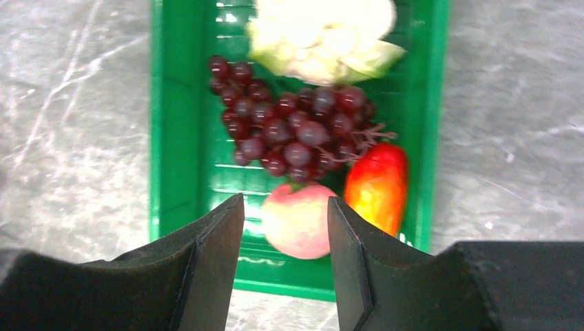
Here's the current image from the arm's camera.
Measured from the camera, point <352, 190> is 0.257 m away.
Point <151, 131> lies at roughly 0.270 m from the camera.
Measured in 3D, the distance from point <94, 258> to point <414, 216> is 0.373 m.
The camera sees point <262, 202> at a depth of 0.320 m.
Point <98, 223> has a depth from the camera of 0.358 m.
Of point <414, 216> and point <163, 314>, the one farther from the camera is point <414, 216>.
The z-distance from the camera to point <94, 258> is 0.363 m.
